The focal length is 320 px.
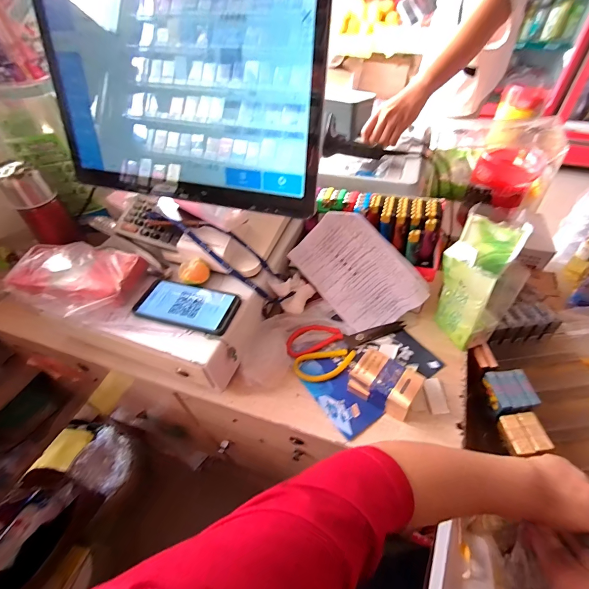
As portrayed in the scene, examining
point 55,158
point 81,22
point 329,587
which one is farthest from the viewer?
point 81,22

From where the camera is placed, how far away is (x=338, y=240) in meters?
0.541

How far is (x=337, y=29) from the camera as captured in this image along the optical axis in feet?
7.037

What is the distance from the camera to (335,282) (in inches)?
22.04

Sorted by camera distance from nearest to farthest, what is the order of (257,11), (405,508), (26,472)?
(405,508), (26,472), (257,11)

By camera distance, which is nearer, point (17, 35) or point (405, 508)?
point (405, 508)

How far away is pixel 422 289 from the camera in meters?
0.506

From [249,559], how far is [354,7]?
2.801m

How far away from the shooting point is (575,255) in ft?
4.968

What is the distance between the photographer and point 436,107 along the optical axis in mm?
1201

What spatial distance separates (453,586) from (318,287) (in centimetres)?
46.0

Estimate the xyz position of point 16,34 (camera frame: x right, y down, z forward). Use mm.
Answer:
(-370, -346, 443)

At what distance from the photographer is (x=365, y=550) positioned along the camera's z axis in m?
0.254

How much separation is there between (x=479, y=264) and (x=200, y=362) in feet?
1.478

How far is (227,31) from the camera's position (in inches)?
47.43

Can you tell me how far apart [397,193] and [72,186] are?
57.7cm

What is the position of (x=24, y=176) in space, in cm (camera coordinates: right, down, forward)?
(-40.1, -17.6, 49.3)

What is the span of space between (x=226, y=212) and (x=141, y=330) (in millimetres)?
210

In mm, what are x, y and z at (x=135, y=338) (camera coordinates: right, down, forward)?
(-226, 62, 466)

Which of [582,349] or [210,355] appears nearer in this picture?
[210,355]

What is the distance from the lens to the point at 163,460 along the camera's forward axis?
3.632ft

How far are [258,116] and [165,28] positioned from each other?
58.4 centimetres

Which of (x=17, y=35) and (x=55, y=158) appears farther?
(x=55, y=158)
